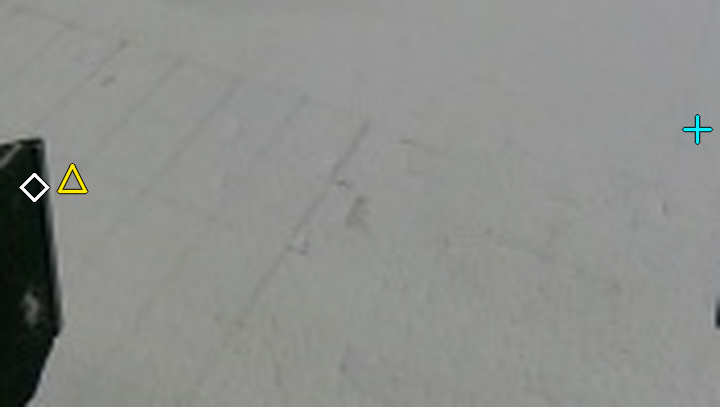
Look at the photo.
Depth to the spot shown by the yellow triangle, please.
The range from the camera to the spot shown by the yellow triangle is 21.9 centimetres.

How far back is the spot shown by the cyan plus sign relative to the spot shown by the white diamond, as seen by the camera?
The spot shown by the cyan plus sign is farther from the camera than the spot shown by the white diamond by 14.5 centimetres.

